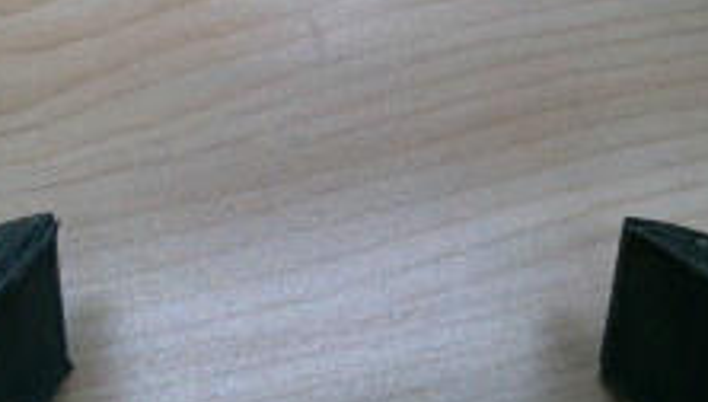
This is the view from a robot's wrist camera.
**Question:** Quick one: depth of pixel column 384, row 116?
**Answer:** The depth at pixel column 384, row 116 is 4.9 inches.

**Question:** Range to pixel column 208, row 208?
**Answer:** Along the camera's viewing axis, pixel column 208, row 208 is 4.4 inches out.

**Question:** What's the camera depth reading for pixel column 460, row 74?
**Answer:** The camera's distance to pixel column 460, row 74 comes out to 5.2 inches.

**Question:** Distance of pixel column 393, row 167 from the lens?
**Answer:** The depth of pixel column 393, row 167 is 4.7 inches.

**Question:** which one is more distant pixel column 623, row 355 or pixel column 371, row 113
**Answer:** Of the two, pixel column 623, row 355 and pixel column 371, row 113, the farther is pixel column 371, row 113.

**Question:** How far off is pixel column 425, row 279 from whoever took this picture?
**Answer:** Pixel column 425, row 279 has a depth from the camera of 4.3 inches.

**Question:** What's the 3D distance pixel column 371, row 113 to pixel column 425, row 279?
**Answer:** The 3D distance between pixel column 371, row 113 and pixel column 425, row 279 comes to 1.3 inches.

